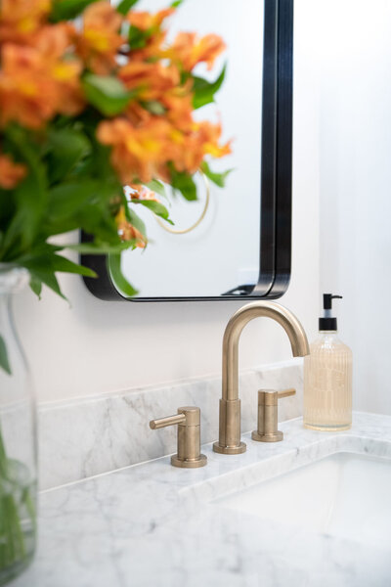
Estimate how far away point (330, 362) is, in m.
1.066
